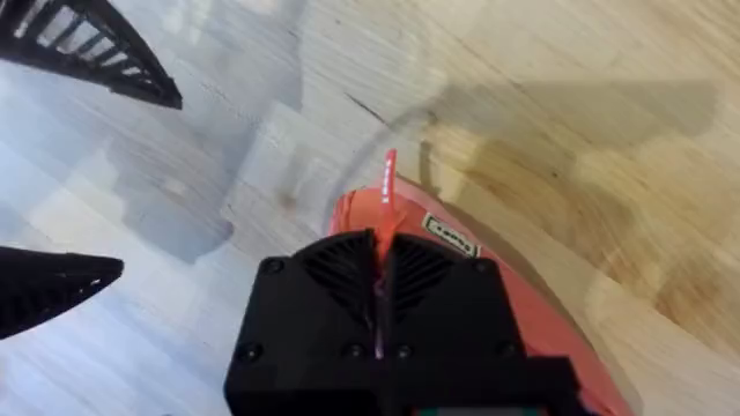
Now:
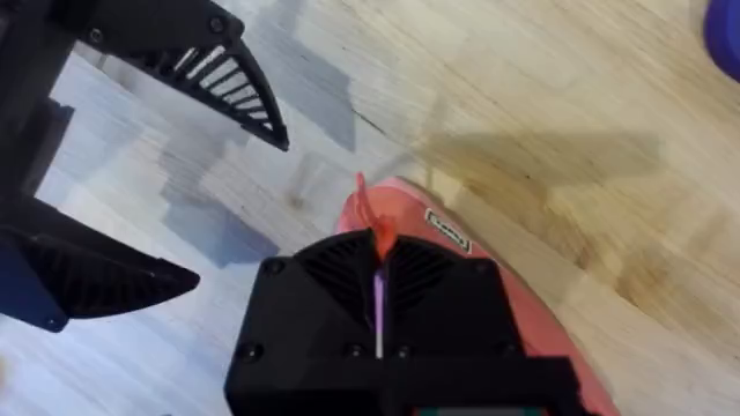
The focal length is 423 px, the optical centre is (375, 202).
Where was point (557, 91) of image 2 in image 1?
[595, 72]
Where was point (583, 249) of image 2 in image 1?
[618, 258]
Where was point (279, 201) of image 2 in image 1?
[269, 200]
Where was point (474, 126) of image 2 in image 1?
[492, 114]
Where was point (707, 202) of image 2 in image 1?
out of view
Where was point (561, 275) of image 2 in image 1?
[590, 288]
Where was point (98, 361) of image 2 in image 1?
[88, 363]
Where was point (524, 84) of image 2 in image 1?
[553, 63]
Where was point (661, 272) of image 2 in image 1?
[711, 287]
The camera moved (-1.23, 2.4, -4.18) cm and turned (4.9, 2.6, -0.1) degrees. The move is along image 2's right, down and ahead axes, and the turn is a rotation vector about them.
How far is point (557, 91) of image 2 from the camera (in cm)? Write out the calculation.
Same point in image 1: (595, 72)
Lens distortion: small
Without the rotation = (595, 72) rotated by (-4.9, -2.6, 0.1) degrees = (567, 113)
Parallax in y = 113 - 91 = 22 px
Pixels from centre = 113 - 202 = -89 px
Depth = (focal length * move down - pixels from centre * move ahead) / parallax = (423 * 2.4 - (-89) * (-4.18)) / 22 = (1015.2 - 372.02) / 22 = 643.18 / 22 = 29.2 cm
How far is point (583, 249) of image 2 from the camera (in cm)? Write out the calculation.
Same point in image 1: (618, 258)
Lens distortion: small
Without the rotation = (618, 258) rotated by (-4.9, -2.6, 0.1) degrees = (596, 294)
Parallax in y = 294 - 249 = 45 px
Pixels from centre = 294 - 202 = 92 px
Depth = (focal length * move down - pixels from centre * move ahead) / parallax = (423 * 2.4 - 92 * (-4.18)) / 45 = (1015.2 - (-384.56)) / 45 = 1399.76 / 45 = 31.1 cm
